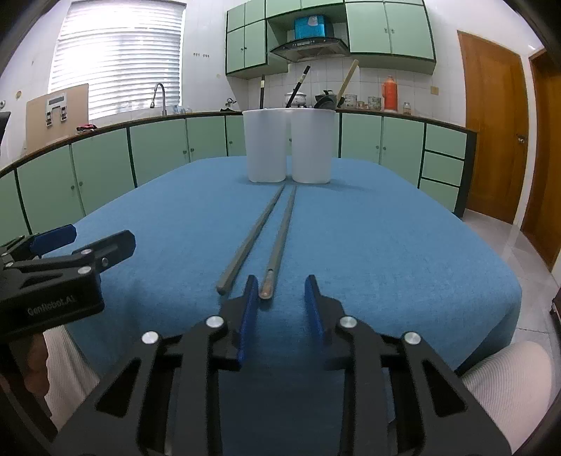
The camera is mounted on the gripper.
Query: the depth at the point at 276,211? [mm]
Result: 238 mm.
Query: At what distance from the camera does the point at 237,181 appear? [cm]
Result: 35.8 cm.
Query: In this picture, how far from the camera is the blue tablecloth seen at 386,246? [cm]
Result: 17.2 cm.
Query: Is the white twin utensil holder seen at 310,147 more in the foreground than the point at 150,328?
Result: No.
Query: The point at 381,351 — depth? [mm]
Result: 63 mm.
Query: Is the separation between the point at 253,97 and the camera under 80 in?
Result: No.
